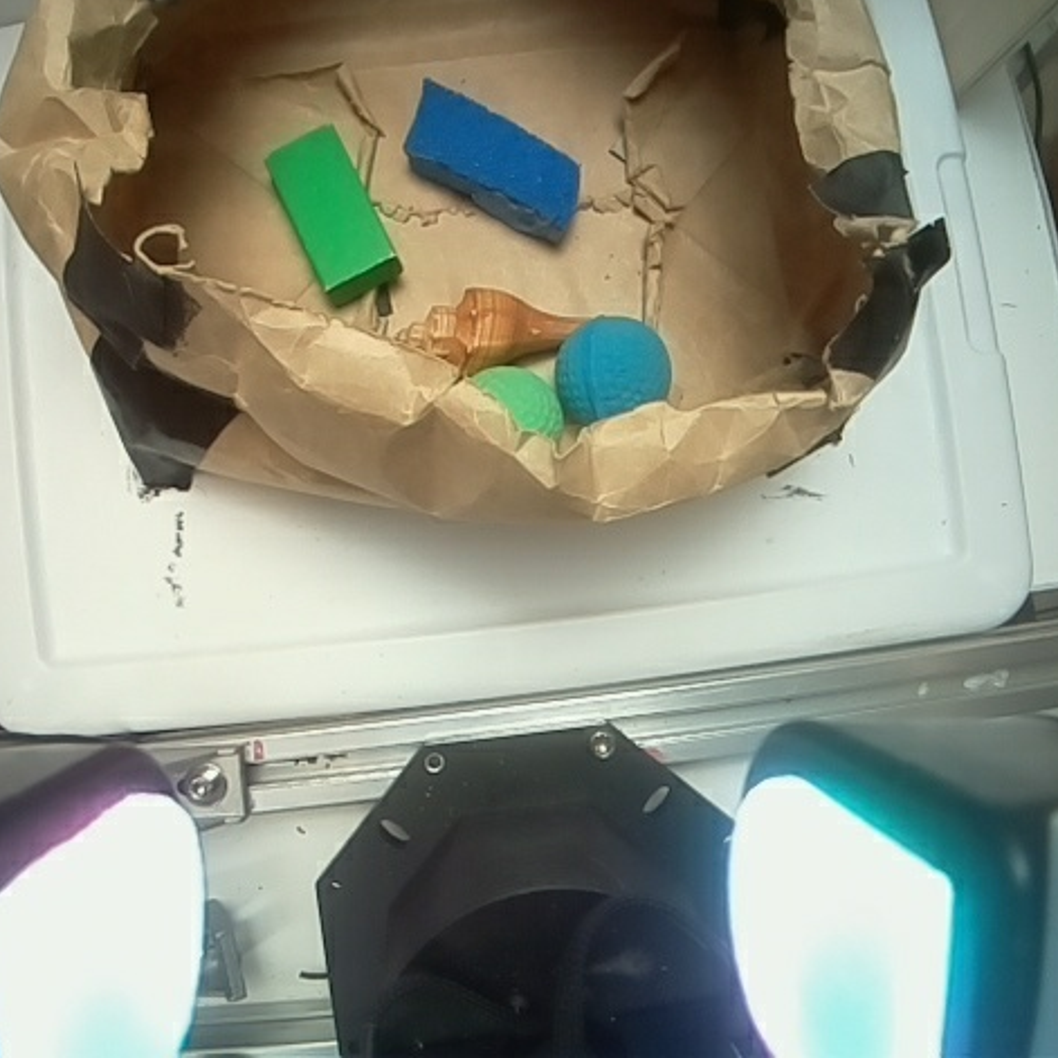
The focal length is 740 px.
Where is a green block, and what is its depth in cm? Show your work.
Position in the image: (333, 212)
Edge pixels: (295, 140), (369, 289)
Size in pixels = sqrt((369 - 295)^2 + (289 - 140)^2) = 166 px
Physical size ≈ 6.3 cm
Distance from the camera = focal length * physical size / size in pixels = 740 * 6.3 / 166 = 28.1 cm
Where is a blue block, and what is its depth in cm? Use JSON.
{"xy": [493, 160], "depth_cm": 26.9}
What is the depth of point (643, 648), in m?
0.275
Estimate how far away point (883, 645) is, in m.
0.275
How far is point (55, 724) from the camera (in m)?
0.280
